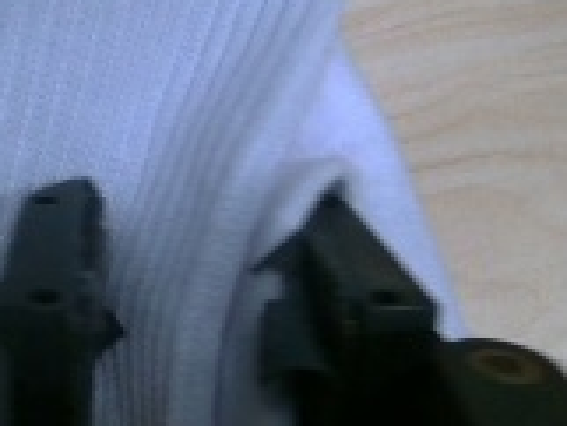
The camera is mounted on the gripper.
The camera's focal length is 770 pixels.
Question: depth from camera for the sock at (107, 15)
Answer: Somewhere near 96 mm.

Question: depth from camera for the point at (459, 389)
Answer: Somewhere near 72 mm.

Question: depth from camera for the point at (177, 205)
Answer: Somewhere near 93 mm.

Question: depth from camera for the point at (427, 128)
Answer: Somewhere near 142 mm.

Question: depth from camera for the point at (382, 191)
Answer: Somewhere near 104 mm.

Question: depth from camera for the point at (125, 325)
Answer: Somewhere near 91 mm.

